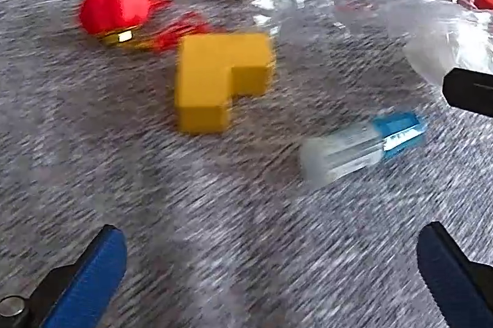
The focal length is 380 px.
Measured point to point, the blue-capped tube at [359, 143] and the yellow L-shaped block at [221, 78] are 6.1 centimetres apart.
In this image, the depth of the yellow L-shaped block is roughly 15.0 centimetres.
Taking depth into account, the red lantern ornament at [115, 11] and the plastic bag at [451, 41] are 15.7 centimetres apart.
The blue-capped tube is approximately 1.8 centimetres in width.
